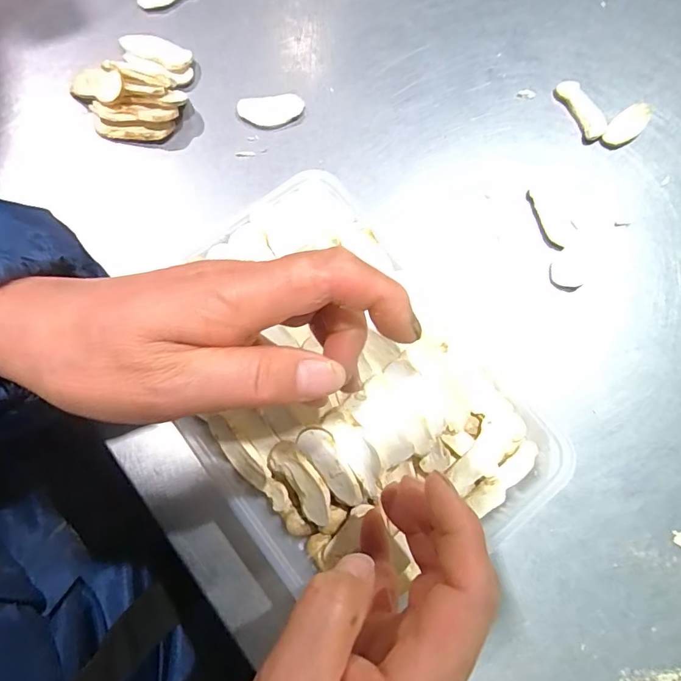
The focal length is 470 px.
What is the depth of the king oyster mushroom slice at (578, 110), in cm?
33.8
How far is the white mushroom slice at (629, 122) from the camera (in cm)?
33.4
